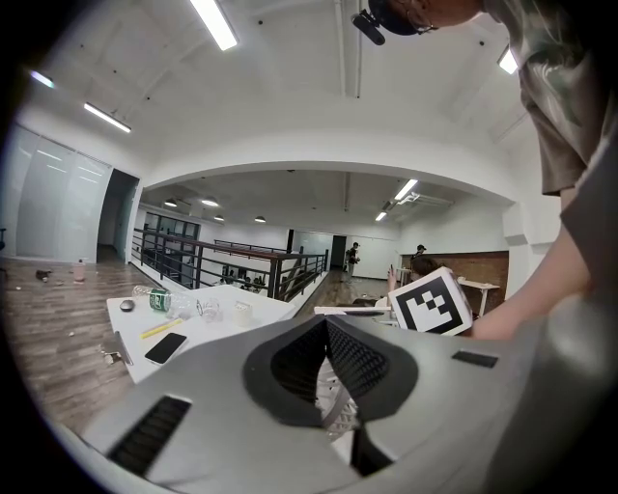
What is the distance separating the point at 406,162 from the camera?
4.536ft

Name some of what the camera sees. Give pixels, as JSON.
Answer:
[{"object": "fan", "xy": [333, 404]}]

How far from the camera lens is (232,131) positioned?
1.798 metres

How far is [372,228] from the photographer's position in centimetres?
532.6

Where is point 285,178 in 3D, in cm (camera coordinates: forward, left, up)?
(421.2, 112.3, 195.1)

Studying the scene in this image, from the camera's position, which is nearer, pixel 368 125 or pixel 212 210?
pixel 368 125

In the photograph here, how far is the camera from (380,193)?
175.07 inches

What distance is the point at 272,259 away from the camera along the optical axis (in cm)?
153.0

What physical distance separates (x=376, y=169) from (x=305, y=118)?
1.195 meters

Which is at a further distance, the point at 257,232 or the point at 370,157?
the point at 257,232

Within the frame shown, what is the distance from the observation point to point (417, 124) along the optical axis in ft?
4.573

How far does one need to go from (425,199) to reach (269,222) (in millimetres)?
5384

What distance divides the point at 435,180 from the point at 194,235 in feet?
25.053

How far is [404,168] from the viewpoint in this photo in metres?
1.386

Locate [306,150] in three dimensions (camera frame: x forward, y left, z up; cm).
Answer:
(155.9, 18.0, 107.1)

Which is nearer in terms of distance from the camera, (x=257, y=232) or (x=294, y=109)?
(x=294, y=109)

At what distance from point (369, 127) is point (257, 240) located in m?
5.286

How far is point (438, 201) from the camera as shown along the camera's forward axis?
3.000 metres
